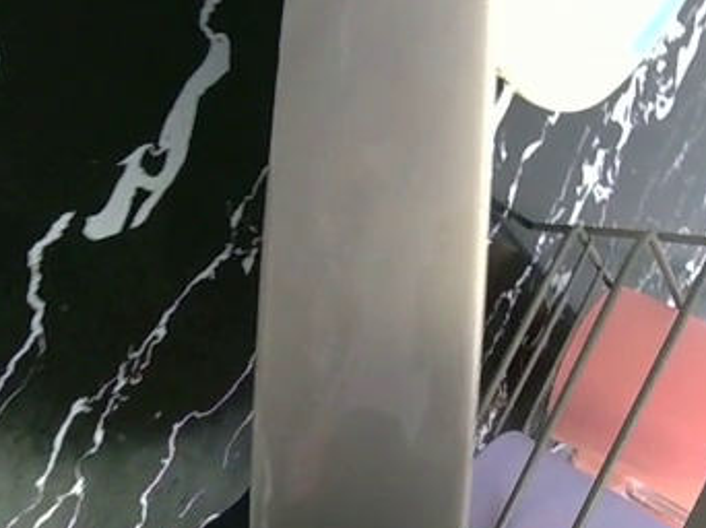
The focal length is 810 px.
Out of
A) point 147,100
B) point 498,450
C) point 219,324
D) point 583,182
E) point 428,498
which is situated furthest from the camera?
point 583,182

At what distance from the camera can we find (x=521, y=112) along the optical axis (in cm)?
29.5

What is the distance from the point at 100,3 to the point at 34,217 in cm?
4.2

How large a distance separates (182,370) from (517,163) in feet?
0.527

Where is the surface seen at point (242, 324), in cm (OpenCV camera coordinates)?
(-2.9, 1.6, 21.2)

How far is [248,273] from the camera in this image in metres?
0.209

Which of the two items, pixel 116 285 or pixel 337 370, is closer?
pixel 337 370

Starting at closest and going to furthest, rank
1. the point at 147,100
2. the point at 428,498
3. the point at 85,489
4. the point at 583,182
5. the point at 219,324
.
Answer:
the point at 428,498 → the point at 85,489 → the point at 147,100 → the point at 219,324 → the point at 583,182

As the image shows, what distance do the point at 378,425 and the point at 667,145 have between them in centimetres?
41.6

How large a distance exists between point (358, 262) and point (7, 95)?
109mm

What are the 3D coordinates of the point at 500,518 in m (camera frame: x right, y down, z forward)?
(0.051, 0.089, 0.272)

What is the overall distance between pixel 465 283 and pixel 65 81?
0.383 feet

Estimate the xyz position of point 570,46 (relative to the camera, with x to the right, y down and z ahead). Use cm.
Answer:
(7.5, -7.5, 28.7)

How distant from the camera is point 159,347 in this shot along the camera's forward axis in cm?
19.2

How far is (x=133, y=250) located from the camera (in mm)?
177

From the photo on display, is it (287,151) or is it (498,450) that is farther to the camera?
(498,450)

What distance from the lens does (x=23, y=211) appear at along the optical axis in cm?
15.4

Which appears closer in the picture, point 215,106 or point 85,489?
point 85,489

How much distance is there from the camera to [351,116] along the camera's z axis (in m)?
0.061

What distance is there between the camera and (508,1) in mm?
247

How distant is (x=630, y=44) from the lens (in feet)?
1.046

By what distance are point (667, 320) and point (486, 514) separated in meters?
0.126

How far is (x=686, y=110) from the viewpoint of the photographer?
0.436 metres
